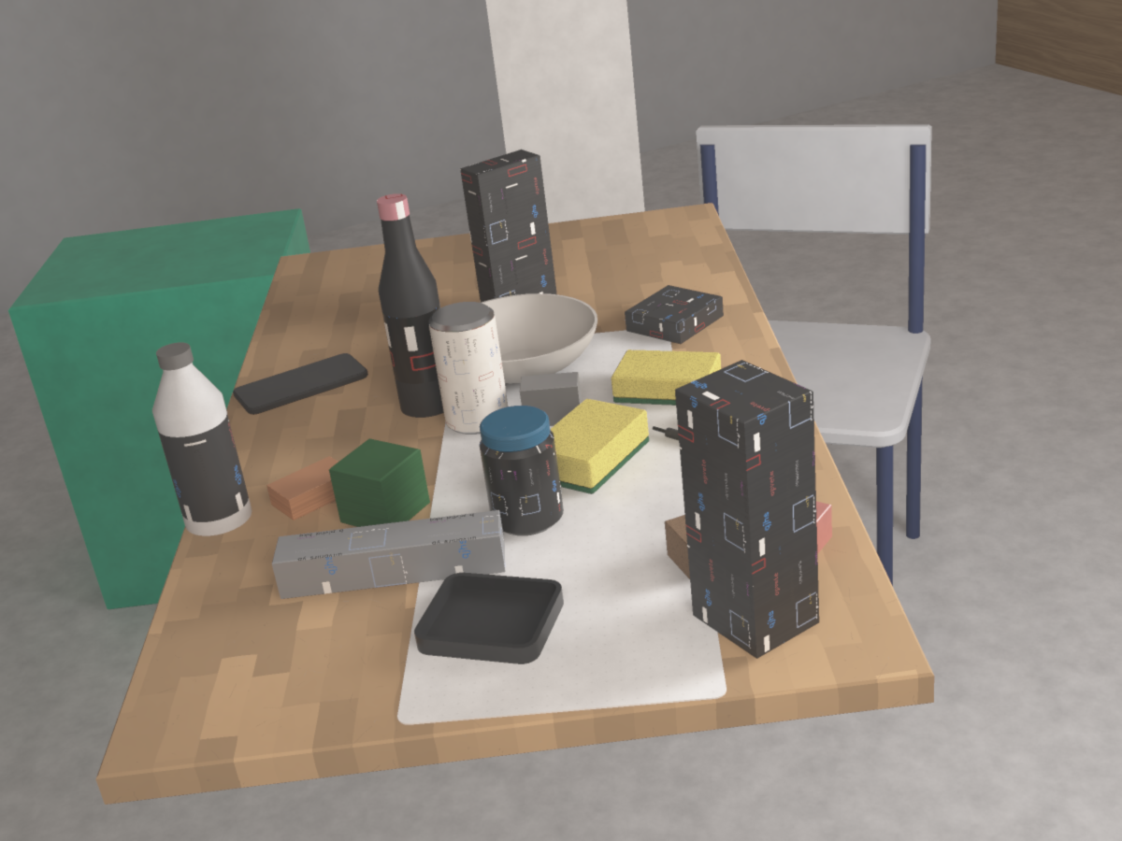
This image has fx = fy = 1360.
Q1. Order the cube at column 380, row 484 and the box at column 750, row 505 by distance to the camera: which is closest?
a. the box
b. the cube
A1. a.

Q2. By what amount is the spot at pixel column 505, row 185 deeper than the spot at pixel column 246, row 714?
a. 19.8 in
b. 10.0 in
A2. a.

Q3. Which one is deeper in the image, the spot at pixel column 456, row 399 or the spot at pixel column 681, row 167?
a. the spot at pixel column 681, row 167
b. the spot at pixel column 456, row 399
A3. a.

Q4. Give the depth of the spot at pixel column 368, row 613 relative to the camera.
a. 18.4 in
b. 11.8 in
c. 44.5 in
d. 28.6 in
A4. c.

